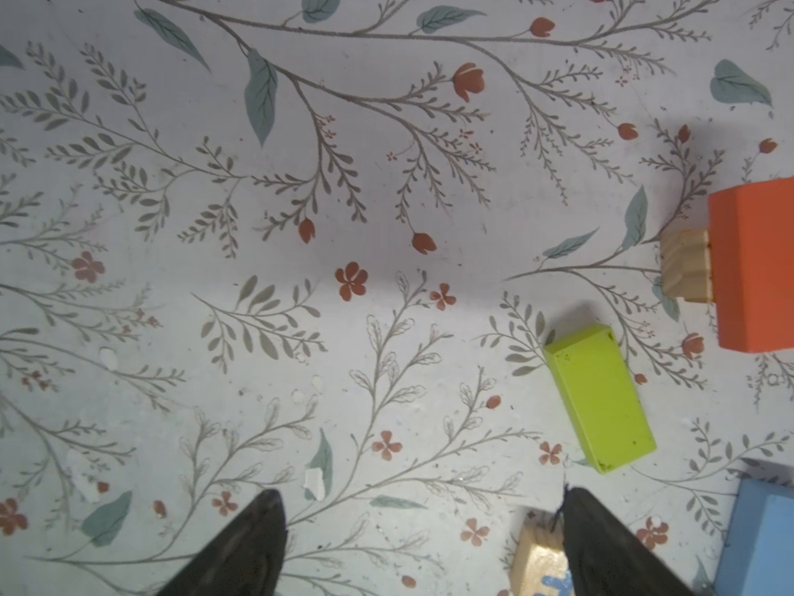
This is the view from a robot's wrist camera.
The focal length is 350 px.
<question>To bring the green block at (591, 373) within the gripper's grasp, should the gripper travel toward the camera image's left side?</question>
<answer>no</answer>
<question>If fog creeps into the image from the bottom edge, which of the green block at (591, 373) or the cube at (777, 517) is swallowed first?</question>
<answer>the cube</answer>
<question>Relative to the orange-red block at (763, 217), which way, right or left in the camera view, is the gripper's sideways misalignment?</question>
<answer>left</answer>
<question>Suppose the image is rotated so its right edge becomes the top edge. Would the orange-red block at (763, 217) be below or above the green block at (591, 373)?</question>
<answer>above</answer>
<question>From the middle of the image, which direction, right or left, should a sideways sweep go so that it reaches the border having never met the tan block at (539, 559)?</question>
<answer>left</answer>
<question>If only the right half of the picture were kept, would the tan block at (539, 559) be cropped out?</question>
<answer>no</answer>
